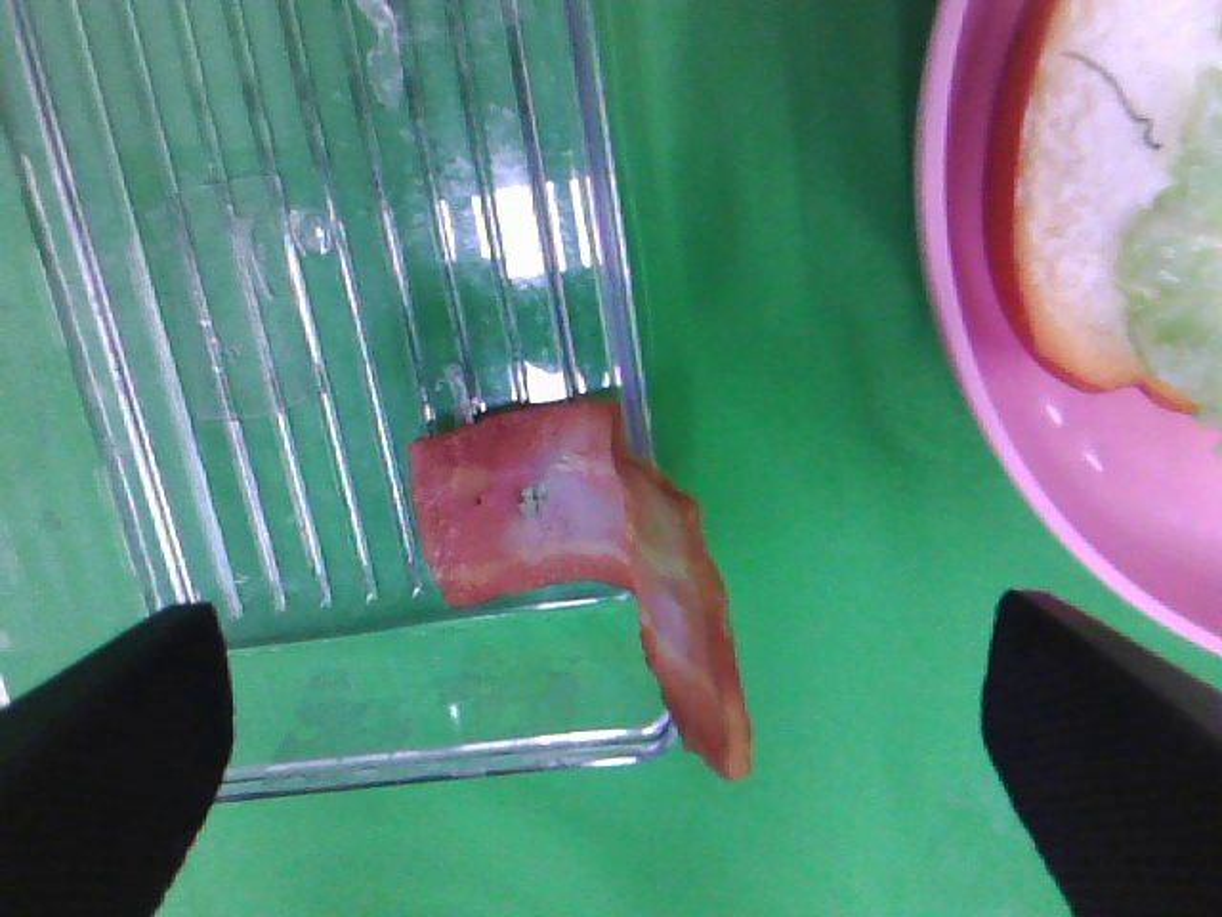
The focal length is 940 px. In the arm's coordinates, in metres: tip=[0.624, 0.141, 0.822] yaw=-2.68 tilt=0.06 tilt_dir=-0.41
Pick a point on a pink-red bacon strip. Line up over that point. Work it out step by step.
Pink-red bacon strip: at (531, 497)
Spot straight below the gripper: (616, 437)
Offset right in the image ≈ -0.019 m
Offset up in the image ≈ -0.016 m
Image right, in the arm's axes = (cos(yaw), sin(yaw)) = (cos(-2.68), sin(-2.68)) = (-0.895, -0.445)
Image up, in the arm's axes = (-sin(yaw), cos(yaw)) = (0.445, -0.895)
Move = offset right × image right + offset up × image up = -0.019 × (-0.895, -0.445) + (-0.016) × (0.445, -0.895) = (0.010, 0.023) m
Target = tip + move = (0.624, 0.141) + (0.010, 0.023) = (0.634, 0.164) m
Length of the move = √(0.010² + 0.023²) = 0.025 m
Lined up before the move (within 0.02 m)? 0.025 ≥ 0.02, so no
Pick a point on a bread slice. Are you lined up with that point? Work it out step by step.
Bread slice: at (1100, 71)
Spot straight below the gripper: (616, 437)
Offset right in the image ≈ 0.082 m
Offset up in the image ≈ 0.075 m
Image right, in the arm's axes = (cos(yaw), sin(yaw)) = (cos(-2.68), sin(-2.68)) = (-0.895, -0.445)
Image up, in the arm's axes = (-sin(yaw), cos(yaw)) = (0.445, -0.895)
Move = offset right × image right + offset up × image up = 0.082 × (-0.895, -0.445) + 0.075 × (0.445, -0.895) = (-0.040, -0.104) m
Target = tip + move = (0.624, 0.141) + (-0.040, -0.104) = (0.584, 0.037) m
Length of the move = √((-0.040)² + (-0.104)²) = 0.111 m
Lined up (within 0.02 m)? 0.111 ≥ 0.02, so no
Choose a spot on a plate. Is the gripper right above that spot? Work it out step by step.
Plate: at (1121, 472)
Spot straight below the gripper: (616, 437)
Offset right in the image ≈ 0.104 m
Offset up in the image ≈ -0.002 m
Image right, in the arm's axes = (cos(yaw), sin(yaw)) = (cos(-2.68), sin(-2.68)) = (-0.895, -0.445)
Image up, in the arm's axes = (-sin(yaw), cos(yaw)) = (0.445, -0.895)
Move = offset right × image right + offset up × image up = 0.104 × (-0.895, -0.445) + (-0.002) × (0.445, -0.895) = (-0.094, -0.044) m
Target = tip + move = (0.624, 0.141) + (-0.094, -0.044) = (0.530, 0.097) m
Length of the move = √((-0.094)² + (-0.044)²) = 0.104 m
Lined up (within 0.02 m)? 0.104 ≥ 0.02, so no
